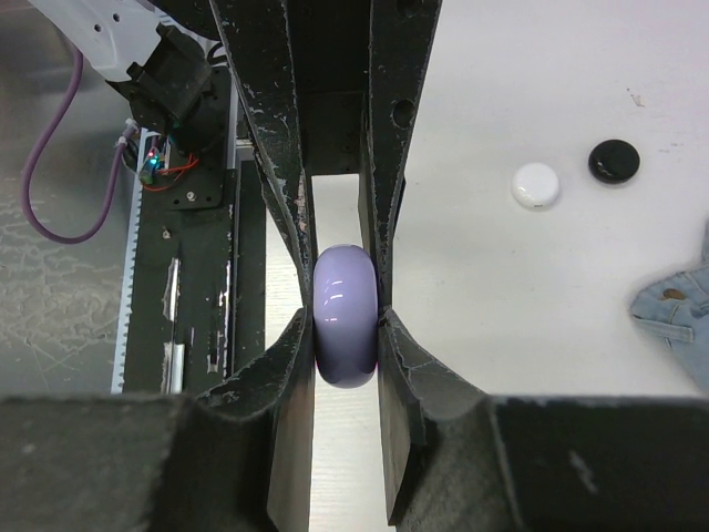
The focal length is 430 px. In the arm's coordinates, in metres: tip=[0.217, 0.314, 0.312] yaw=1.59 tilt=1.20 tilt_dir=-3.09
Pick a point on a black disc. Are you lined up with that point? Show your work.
Black disc: at (615, 163)
Going straight down, the gripper lands at: (349, 316)
Gap right in the picture: about 0.254 m
Gap up in the picture: about 0.210 m
Picture right, in the arm's axes = (cos(yaw), sin(yaw)) = (cos(1.59), sin(1.59)) = (-0.019, 1.000)
Picture up, in the arm's axes = (-sin(yaw), cos(yaw)) = (-1.000, -0.019)
Move = gap right * picture right + gap up * picture up = 0.254 * (-0.019, 1.000) + 0.210 * (-1.000, -0.019) = (-0.215, 0.250) m
Goal = tip + move = (0.217, 0.314) + (-0.215, 0.250) = (0.002, 0.564) m
Distance to move = sqrt((-0.215)^2 + 0.250^2) = 0.330 m
Lined up (within 0.02 m)? 0.330 >= 0.02, so no
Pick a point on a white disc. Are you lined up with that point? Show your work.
White disc: at (537, 184)
Going straight down, the gripper lands at: (349, 316)
Gap right in the picture: about 0.173 m
Gap up in the picture: about 0.191 m
Picture right, in the arm's axes = (cos(yaw), sin(yaw)) = (cos(1.59), sin(1.59)) = (-0.019, 1.000)
Picture up, in the arm's axes = (-sin(yaw), cos(yaw)) = (-1.000, -0.019)
Move = gap right * picture right + gap up * picture up = 0.173 * (-0.019, 1.000) + 0.191 * (-1.000, -0.019) = (-0.194, 0.169) m
Goal = tip + move = (0.217, 0.314) + (-0.194, 0.169) = (0.023, 0.483) m
Distance to move = sqrt((-0.194)^2 + 0.169^2) = 0.257 m
Lined up (within 0.02 m)? 0.257 >= 0.02, so no
